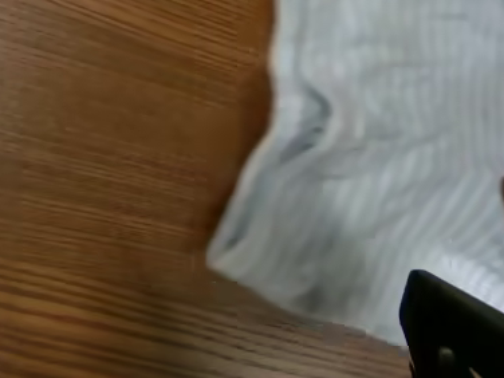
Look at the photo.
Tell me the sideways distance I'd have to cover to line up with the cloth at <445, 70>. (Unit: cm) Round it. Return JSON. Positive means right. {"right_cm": 15}
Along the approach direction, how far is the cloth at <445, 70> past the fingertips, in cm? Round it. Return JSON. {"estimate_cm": 18}
